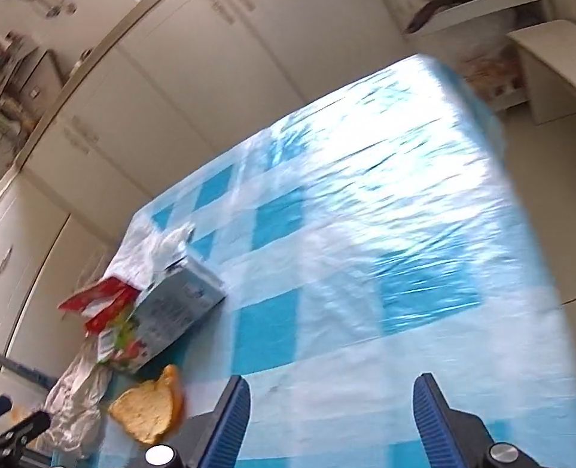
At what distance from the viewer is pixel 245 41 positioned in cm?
99.5

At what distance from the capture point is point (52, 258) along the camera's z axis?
4.273 ft

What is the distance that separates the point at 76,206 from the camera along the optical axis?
57.21 inches

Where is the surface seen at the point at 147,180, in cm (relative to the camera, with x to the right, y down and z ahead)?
(-55.6, -22.5, 137.8)

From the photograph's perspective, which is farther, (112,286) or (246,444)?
(112,286)

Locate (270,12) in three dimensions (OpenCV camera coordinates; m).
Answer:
(-0.069, -0.641, 0.924)

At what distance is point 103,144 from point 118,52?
14.64 inches

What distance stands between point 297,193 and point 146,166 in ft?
3.84

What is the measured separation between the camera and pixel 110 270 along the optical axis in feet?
1.54

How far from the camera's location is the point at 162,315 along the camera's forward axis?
0.28 meters

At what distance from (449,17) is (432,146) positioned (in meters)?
0.64

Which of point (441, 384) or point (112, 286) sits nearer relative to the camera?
point (441, 384)

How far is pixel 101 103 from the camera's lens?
3.721 feet

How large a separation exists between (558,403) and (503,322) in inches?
1.86

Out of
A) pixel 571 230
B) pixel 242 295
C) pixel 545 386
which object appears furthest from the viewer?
pixel 571 230

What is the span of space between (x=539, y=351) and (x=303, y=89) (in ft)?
3.62

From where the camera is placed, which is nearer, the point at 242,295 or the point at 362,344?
the point at 362,344

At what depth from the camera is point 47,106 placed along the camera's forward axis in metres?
1.50

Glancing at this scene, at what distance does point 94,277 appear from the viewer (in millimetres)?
1187

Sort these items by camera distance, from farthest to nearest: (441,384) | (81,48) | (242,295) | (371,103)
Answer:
(81,48) → (371,103) → (242,295) → (441,384)

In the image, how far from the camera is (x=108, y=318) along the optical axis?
13.05 inches

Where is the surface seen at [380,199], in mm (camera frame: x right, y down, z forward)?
(64, -25, 252)

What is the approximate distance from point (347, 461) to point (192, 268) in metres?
0.18
